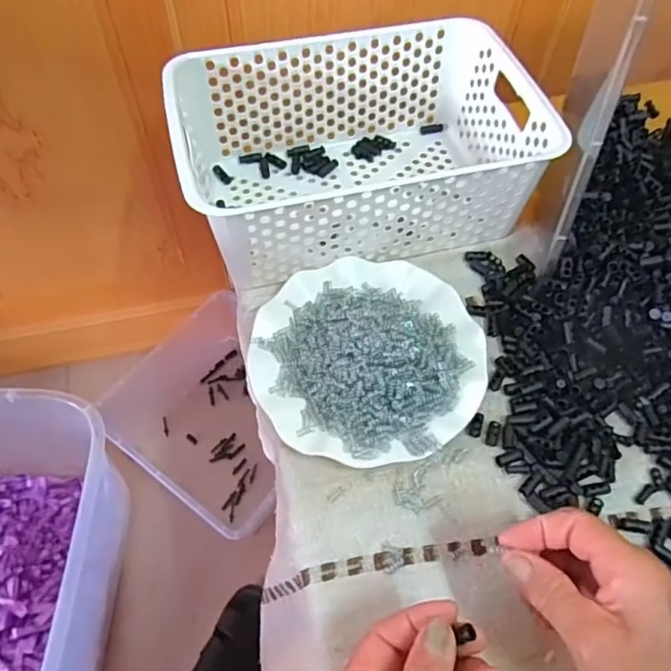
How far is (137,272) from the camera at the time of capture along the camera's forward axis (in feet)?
2.849

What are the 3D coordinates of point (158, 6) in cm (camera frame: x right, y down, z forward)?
(-17.4, -32.4, 56.0)

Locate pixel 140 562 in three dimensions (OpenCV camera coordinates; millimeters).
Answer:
(-287, 335, 839)

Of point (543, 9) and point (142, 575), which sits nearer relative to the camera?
point (543, 9)

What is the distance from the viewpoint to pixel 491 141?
56.3 cm

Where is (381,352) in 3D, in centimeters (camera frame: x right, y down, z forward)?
(3.4, 1.2, 41.9)

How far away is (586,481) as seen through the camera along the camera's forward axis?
42.2cm

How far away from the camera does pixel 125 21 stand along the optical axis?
1.845ft

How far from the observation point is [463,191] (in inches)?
17.89

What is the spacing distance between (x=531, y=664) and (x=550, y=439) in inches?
5.88

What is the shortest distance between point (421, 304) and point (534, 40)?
42.3 cm

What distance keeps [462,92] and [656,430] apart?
373 mm

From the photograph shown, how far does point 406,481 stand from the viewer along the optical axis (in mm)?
415

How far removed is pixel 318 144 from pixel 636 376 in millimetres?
378

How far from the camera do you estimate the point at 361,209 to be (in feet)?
1.456

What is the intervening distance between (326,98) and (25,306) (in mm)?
582

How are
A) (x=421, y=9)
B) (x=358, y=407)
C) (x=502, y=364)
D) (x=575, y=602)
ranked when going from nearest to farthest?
1. (x=575, y=602)
2. (x=358, y=407)
3. (x=502, y=364)
4. (x=421, y=9)

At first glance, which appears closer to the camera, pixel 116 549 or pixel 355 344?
pixel 355 344

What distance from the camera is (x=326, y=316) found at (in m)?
0.456

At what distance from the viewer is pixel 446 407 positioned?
0.431 meters

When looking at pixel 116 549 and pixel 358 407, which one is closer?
pixel 358 407

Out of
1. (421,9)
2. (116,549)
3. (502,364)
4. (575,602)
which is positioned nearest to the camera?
(575,602)

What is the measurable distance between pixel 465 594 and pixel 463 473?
3.29 inches
